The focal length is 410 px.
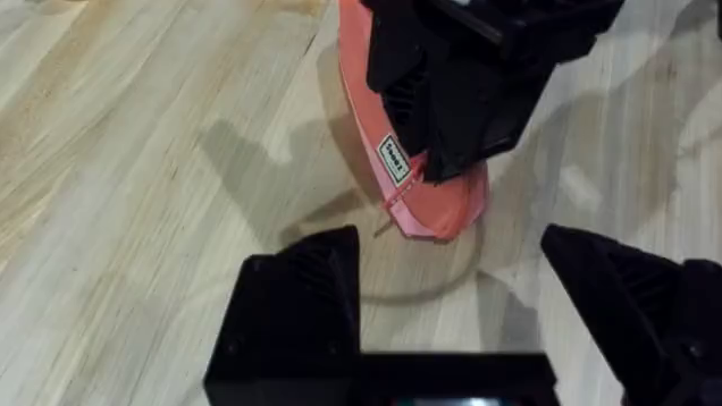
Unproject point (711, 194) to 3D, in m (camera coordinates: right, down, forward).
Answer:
(0.294, -0.007, 0.349)

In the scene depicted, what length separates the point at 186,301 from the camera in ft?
0.991

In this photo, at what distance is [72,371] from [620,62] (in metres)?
0.528

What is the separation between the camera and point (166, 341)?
0.953 feet

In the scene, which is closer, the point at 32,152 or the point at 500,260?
the point at 500,260

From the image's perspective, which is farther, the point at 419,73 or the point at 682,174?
the point at 682,174

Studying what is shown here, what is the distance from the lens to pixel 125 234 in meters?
0.321

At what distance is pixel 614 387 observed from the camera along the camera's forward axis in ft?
0.948

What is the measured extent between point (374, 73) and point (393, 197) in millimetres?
110

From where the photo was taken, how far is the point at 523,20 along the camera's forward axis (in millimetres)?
143

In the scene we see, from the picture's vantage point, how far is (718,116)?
0.380 meters

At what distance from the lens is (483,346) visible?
0.296 metres

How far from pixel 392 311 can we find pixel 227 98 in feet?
0.775

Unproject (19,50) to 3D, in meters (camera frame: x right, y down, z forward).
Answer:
(-0.322, -0.144, 0.389)

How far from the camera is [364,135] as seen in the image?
0.339 m

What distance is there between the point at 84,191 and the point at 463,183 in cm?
29.8

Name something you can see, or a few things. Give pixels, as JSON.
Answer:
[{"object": "thin pink pull cord", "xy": [405, 187]}]

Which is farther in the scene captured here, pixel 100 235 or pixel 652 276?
pixel 100 235
